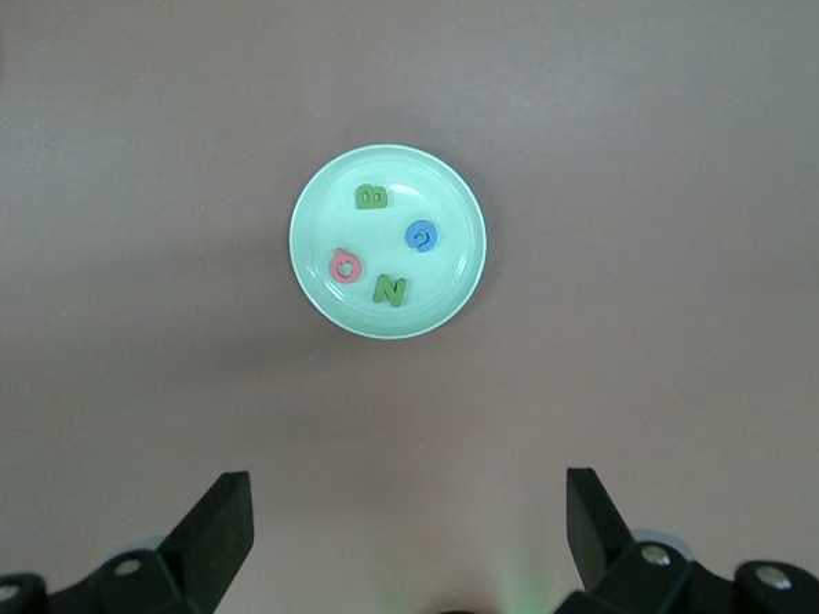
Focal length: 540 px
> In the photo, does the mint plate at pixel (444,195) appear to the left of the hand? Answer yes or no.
no
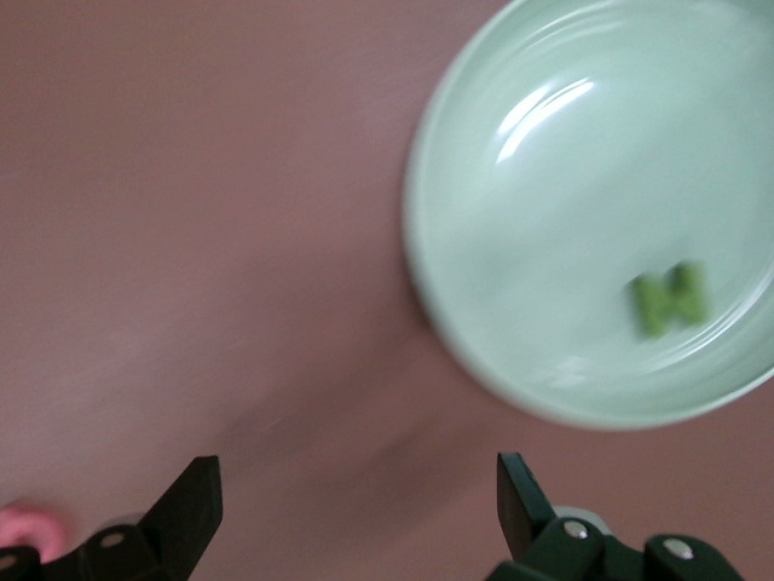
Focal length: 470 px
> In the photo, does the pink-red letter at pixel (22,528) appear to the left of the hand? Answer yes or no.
yes
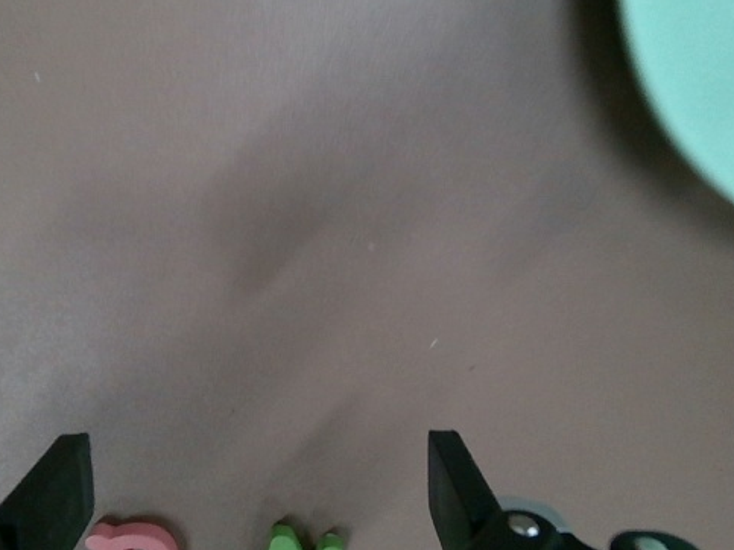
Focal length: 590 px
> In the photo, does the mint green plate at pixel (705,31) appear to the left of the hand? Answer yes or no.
no
